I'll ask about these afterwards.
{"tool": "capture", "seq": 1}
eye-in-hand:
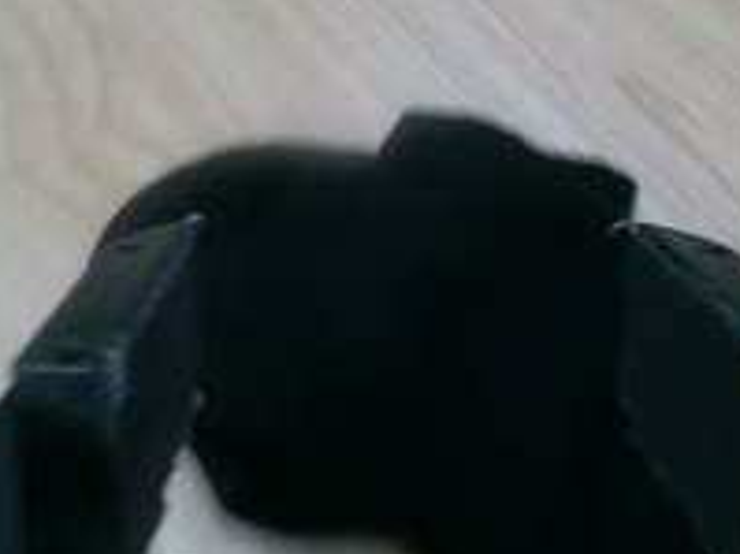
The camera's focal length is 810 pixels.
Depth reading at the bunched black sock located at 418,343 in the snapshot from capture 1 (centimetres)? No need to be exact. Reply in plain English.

The z-distance from the camera to the bunched black sock located at 418,343 in the snapshot from capture 1 is 16cm.

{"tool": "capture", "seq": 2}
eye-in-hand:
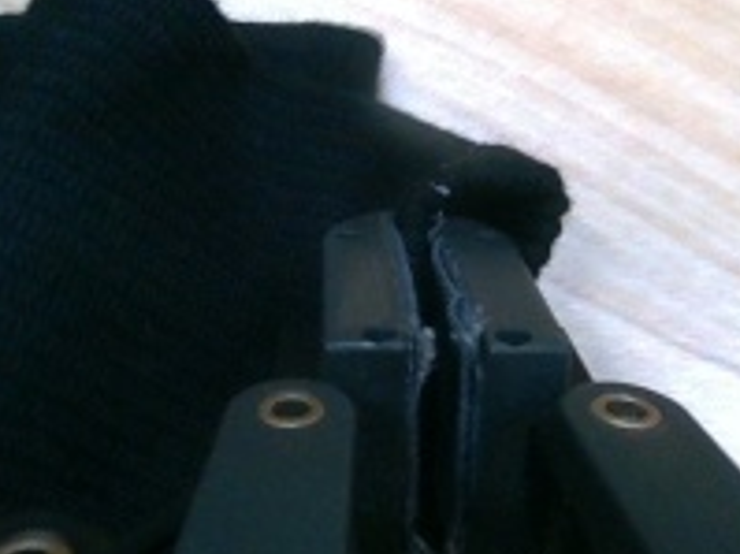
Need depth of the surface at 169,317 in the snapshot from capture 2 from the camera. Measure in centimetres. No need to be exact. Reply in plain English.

The distance between the lens and the surface at 169,317 in the snapshot from capture 2 is 9cm.

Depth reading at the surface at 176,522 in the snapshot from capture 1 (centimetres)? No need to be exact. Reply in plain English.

The surface at 176,522 in the snapshot from capture 1 appears at a camera distance of 16cm.

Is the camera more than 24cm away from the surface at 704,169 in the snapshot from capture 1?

No

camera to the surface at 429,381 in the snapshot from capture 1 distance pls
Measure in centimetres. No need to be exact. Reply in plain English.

Measured from the camera, the surface at 429,381 in the snapshot from capture 1 is 15cm away.

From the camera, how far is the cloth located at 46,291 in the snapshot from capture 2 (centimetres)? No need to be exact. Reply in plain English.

The cloth located at 46,291 in the snapshot from capture 2 lies at roughly 9cm from the camera.

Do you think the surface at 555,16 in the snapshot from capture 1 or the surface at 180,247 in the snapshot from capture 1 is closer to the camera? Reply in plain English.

Between the surface at 180,247 in the snapshot from capture 1 and the surface at 555,16 in the snapshot from capture 1, the nearer to the camera turns out to be the surface at 180,247 in the snapshot from capture 1.

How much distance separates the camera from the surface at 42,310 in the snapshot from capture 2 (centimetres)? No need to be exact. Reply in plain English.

The surface at 42,310 in the snapshot from capture 2 appears at a camera distance of 9cm.

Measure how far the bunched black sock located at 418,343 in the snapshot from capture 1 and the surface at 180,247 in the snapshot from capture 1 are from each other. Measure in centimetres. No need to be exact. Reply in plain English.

The vector from the bunched black sock located at 418,343 in the snapshot from capture 1 to the surface at 180,247 in the snapshot from capture 1 has a length of 7cm.

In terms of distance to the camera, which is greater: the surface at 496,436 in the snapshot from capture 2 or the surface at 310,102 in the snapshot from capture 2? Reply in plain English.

Checking the surface at 496,436 in the snapshot from capture 2 against the surface at 310,102 in the snapshot from capture 2, the farther from the camera turns out to be the surface at 310,102 in the snapshot from capture 2.

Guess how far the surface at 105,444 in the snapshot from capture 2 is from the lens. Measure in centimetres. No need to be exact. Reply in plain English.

The depth at the surface at 105,444 in the snapshot from capture 2 is 8cm.

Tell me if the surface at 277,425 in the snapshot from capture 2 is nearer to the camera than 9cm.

Yes

